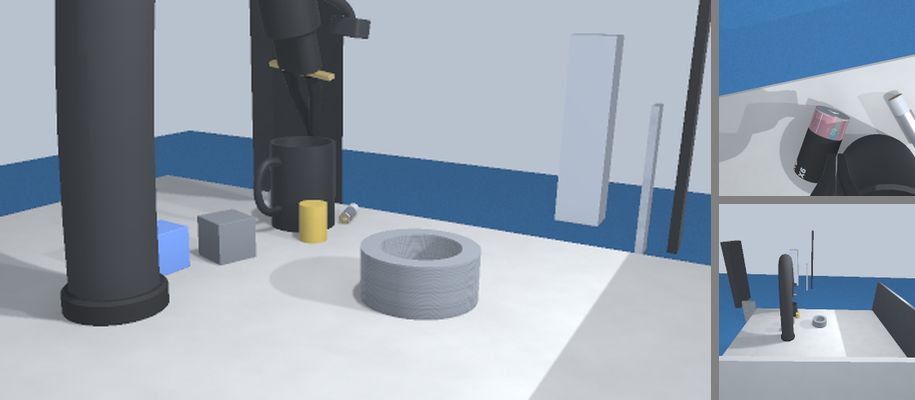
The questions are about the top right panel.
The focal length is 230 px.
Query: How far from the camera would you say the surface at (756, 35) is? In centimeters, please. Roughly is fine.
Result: About 115 centimeters from the camera.
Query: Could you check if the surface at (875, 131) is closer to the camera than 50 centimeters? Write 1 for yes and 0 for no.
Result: 1
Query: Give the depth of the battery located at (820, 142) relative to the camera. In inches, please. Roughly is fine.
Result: I'd say 8 inches.
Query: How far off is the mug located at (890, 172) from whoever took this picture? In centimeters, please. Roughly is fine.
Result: About 13 centimeters.
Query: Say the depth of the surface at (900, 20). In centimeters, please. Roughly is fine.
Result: The depth is 101 centimeters.
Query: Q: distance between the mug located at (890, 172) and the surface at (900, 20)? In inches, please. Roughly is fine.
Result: They're about 40 inches apart.
